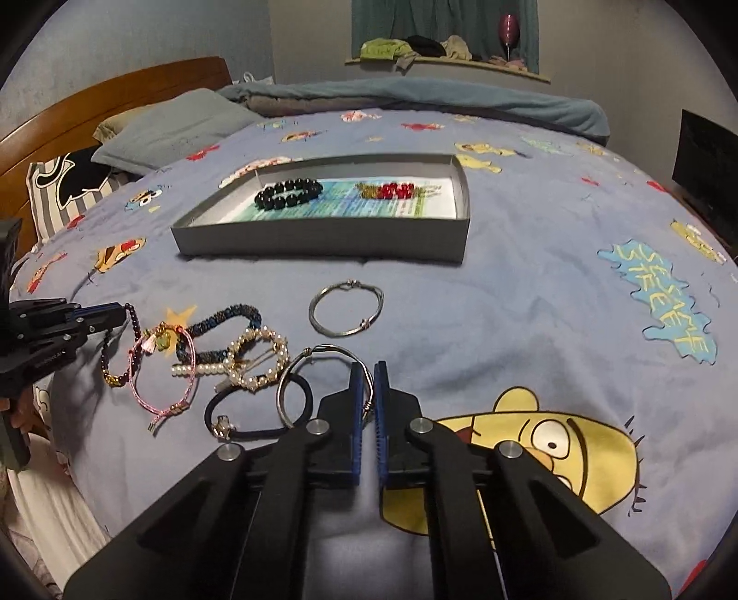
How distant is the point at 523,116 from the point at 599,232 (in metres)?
0.945

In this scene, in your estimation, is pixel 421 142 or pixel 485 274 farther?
pixel 421 142

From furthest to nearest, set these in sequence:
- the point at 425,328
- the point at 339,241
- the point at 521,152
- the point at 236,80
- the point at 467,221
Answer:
the point at 236,80 → the point at 521,152 → the point at 339,241 → the point at 467,221 → the point at 425,328

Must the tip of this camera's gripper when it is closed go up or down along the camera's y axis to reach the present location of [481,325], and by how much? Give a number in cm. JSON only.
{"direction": "up", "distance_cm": 2.4}

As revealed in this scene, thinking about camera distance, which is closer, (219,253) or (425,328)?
(425,328)

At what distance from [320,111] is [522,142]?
85.4 cm

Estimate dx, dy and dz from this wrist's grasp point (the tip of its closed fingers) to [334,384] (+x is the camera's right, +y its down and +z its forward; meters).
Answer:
(-0.016, 0.004, 0.006)

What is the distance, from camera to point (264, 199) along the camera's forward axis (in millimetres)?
316

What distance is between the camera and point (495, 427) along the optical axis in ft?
0.363

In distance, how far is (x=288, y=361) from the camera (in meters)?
0.149

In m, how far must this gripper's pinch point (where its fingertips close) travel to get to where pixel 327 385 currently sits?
0.022

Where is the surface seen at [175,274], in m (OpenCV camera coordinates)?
(-0.188, -0.028, 0.235)

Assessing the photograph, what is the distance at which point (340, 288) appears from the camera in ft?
0.628

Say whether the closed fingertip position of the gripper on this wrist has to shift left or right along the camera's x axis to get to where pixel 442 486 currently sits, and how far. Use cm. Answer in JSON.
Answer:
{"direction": "right", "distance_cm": 1.7}

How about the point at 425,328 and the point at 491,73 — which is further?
the point at 491,73

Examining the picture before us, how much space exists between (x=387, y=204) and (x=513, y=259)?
0.490ft

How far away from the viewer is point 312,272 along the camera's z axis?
0.210 meters

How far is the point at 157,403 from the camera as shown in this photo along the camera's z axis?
0.466ft

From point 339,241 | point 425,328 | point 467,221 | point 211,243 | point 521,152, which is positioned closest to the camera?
point 425,328

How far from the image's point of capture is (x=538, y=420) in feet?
0.356

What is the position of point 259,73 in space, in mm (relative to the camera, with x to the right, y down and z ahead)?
(-847, -1828, 1598)

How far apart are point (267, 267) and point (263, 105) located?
4.207 ft

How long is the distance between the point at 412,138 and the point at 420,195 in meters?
0.357

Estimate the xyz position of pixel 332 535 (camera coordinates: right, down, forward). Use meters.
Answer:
(-0.013, 0.092, 0.084)

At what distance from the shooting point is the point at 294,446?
0.227 ft

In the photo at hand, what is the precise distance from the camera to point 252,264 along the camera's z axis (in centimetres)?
23.0

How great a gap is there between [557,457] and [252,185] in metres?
0.458
